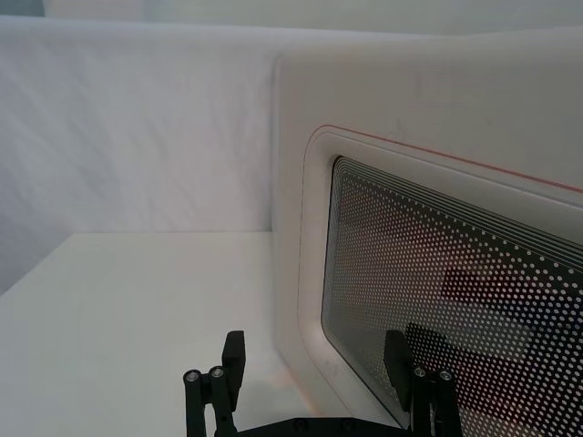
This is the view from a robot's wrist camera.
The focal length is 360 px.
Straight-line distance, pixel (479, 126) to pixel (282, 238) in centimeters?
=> roughly 16.8 cm
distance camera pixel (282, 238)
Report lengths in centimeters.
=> Depth: 26.4 cm.
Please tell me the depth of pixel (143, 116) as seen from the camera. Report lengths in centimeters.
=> Close to 49.1 cm.
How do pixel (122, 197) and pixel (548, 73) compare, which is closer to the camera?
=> It looks like pixel (548, 73) is nearer.
